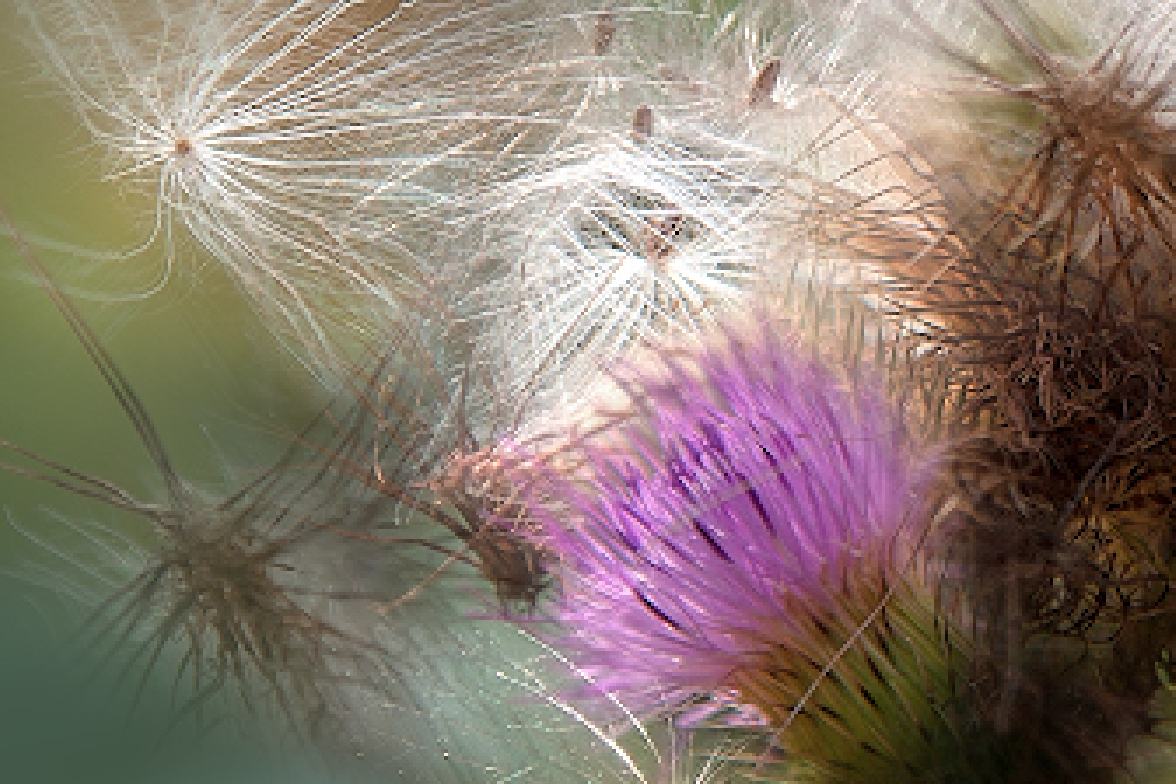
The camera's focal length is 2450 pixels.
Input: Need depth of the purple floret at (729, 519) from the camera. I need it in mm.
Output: 116 millimeters
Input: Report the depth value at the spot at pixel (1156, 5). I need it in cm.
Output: 11.6 centimeters
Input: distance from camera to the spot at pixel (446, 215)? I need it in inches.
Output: 5.1 inches
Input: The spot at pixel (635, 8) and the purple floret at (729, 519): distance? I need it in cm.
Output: 3.0 centimeters
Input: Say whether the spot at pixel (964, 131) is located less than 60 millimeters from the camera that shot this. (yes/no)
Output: no
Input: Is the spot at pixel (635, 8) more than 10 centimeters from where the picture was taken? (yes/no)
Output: yes
